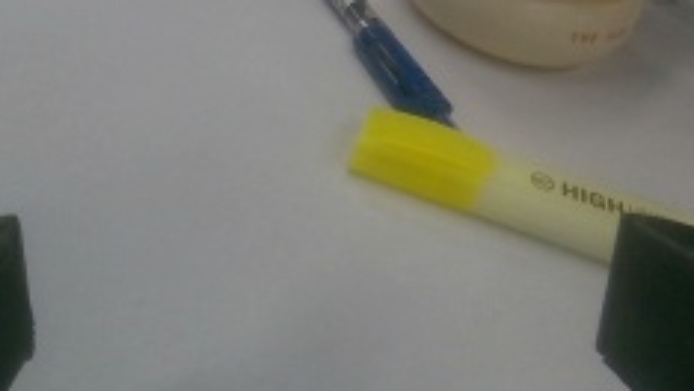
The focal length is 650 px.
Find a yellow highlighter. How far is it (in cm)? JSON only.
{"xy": [416, 155], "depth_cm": 19.4}
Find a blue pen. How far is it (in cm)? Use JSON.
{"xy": [407, 87], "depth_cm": 22.7}
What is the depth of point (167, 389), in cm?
14.4
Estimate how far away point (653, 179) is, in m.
0.230
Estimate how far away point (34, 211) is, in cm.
17.2
